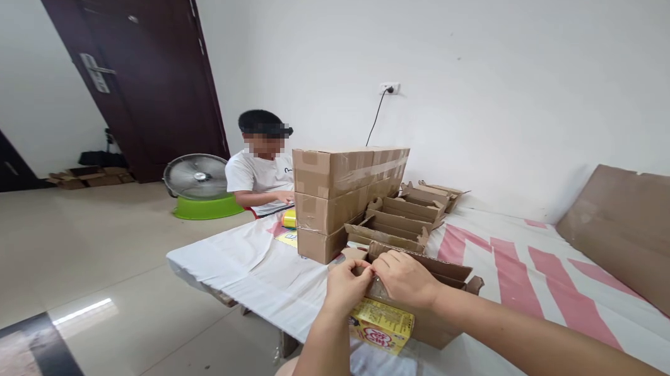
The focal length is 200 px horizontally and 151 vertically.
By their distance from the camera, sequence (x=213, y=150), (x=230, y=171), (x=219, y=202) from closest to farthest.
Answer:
(x=230, y=171), (x=219, y=202), (x=213, y=150)

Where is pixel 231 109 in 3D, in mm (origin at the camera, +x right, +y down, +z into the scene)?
(-940, -940, 2063)

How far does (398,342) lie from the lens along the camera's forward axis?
287 millimetres

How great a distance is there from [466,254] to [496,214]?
26.22 inches

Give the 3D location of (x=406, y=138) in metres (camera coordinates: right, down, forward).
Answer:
(0.468, -0.424, 1.286)

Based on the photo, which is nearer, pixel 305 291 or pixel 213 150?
pixel 305 291

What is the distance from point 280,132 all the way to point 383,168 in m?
0.638

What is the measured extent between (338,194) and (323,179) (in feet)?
0.243

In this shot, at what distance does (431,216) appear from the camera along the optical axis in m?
0.671

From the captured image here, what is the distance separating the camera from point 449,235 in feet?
2.553

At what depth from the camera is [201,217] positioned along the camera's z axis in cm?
192.1

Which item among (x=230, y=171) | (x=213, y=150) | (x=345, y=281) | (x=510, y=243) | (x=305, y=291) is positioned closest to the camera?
(x=345, y=281)

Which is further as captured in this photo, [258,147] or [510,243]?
[258,147]

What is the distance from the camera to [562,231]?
82.4cm

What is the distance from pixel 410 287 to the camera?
0.265 m

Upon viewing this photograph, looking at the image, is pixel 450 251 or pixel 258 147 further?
pixel 258 147

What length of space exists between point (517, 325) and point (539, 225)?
4.013 ft

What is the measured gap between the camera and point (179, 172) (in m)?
1.891

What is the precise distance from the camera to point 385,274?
11.25 inches

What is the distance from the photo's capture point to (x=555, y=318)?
383 millimetres

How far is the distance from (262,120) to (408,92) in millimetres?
871

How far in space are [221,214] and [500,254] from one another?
1.997m

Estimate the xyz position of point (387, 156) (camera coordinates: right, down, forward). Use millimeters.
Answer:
(188, -143, 696)
